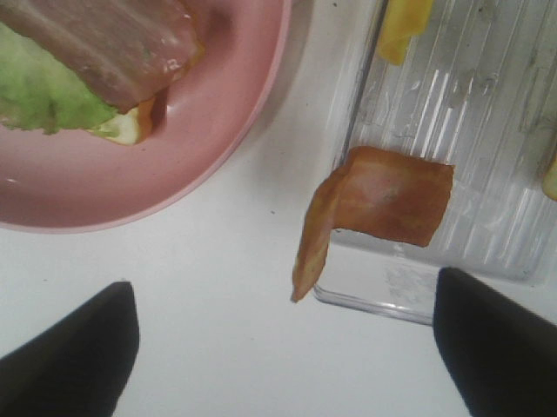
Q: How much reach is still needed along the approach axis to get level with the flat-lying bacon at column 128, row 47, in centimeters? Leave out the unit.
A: 7.7
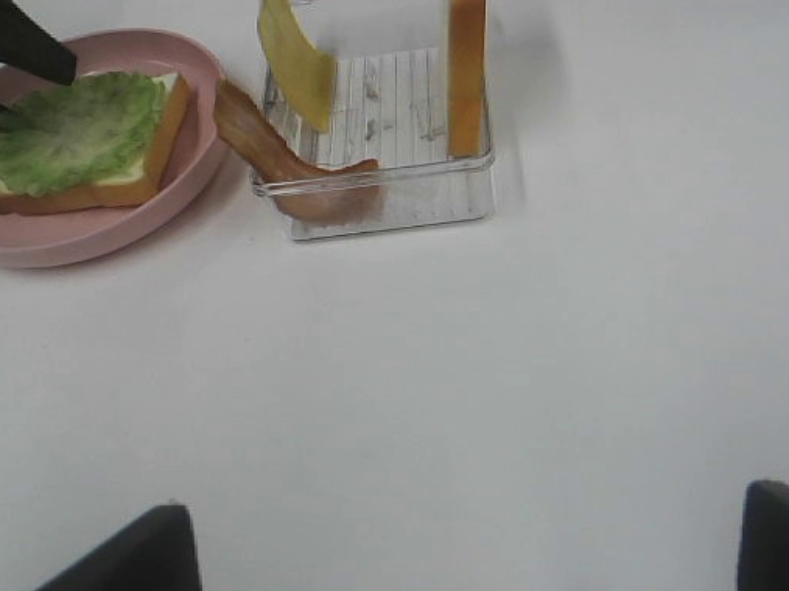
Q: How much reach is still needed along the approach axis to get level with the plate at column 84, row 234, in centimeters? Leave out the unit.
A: 36.4
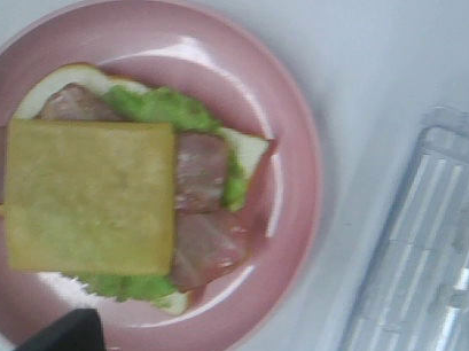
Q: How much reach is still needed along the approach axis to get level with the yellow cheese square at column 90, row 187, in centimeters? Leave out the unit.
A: 18.5
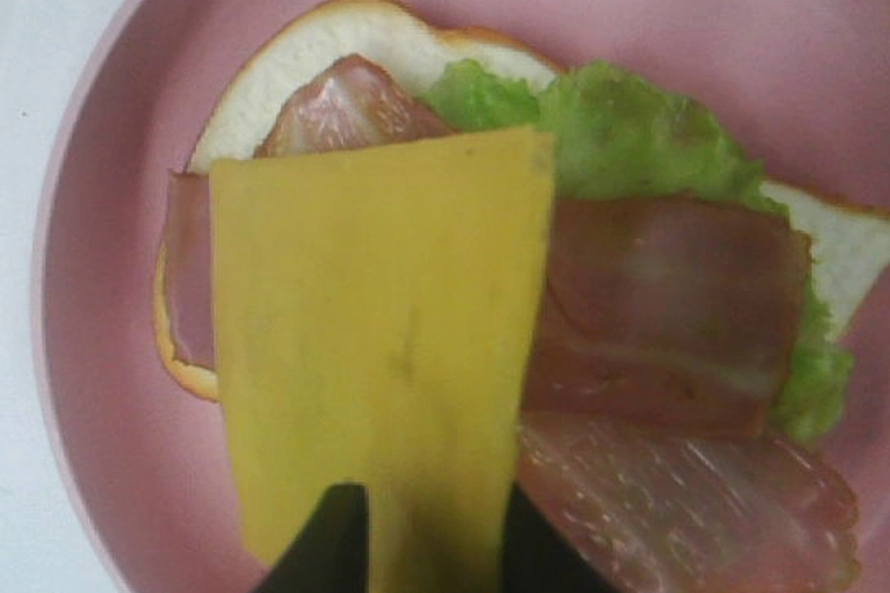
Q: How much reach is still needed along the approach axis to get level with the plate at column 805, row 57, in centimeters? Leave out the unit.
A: 6.7
